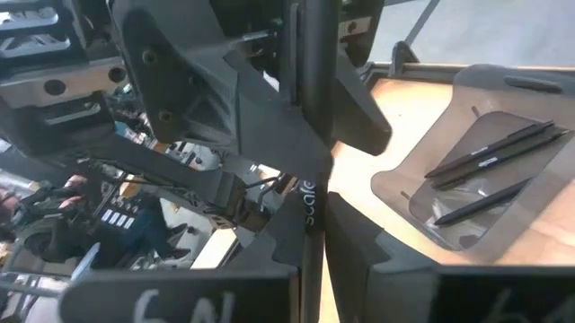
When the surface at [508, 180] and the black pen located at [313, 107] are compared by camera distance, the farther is the surface at [508, 180].
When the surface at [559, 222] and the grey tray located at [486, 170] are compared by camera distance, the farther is the grey tray located at [486, 170].
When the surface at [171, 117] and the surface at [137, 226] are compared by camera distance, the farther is the surface at [137, 226].
